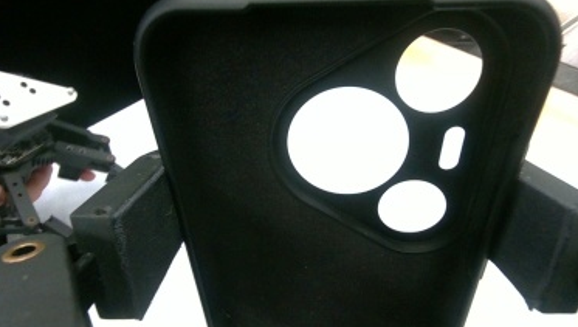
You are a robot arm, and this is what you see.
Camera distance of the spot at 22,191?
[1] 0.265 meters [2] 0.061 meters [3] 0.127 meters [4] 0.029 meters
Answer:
[1] 0.265 meters
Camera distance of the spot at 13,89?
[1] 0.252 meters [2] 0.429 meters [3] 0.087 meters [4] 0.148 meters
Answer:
[1] 0.252 meters
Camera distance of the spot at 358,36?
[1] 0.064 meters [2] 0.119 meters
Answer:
[1] 0.064 meters
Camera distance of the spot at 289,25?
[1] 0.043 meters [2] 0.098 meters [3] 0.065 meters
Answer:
[3] 0.065 meters
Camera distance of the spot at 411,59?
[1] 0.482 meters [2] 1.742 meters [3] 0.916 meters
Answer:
[1] 0.482 meters
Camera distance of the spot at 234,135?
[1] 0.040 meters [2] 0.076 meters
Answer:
[2] 0.076 meters
